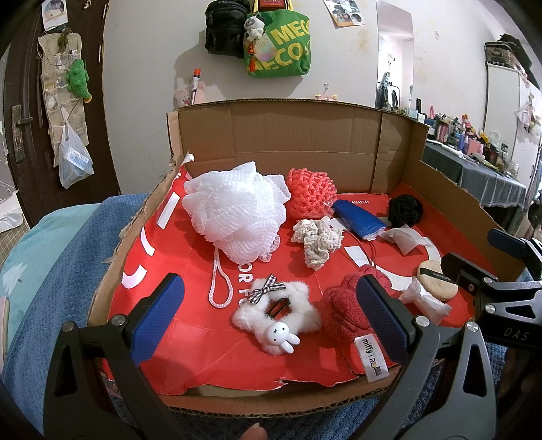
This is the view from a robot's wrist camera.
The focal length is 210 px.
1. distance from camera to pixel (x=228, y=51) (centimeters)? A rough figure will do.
78
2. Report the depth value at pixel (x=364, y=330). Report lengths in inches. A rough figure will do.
4
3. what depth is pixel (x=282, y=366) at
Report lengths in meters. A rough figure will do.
0.11
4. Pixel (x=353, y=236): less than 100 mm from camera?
No
